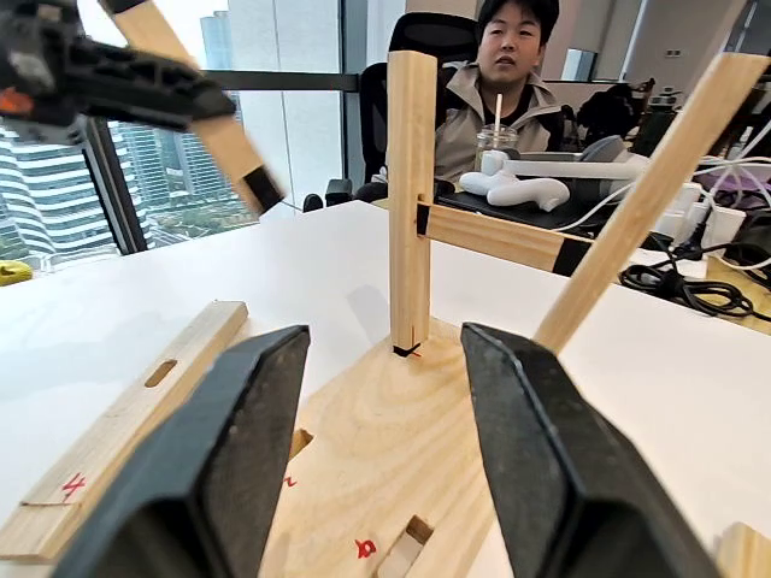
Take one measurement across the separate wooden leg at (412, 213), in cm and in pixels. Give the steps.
True span ≈ 20.9 cm
Edges: (412, 52), (412, 349)
Span in pixels = 349 - 52 = 297 px
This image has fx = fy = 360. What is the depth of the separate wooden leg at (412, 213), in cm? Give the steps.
Depth = focal length * true span / span in pixels = 360 * 20.9 / 297 = 25.3 cm
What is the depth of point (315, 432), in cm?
23.3
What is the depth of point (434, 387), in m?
0.269
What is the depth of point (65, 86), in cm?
16.2
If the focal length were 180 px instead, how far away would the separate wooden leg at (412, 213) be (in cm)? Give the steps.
Depth = focal length * true span / span in pixels = 180 * 20.9 / 297 = 12.7 cm
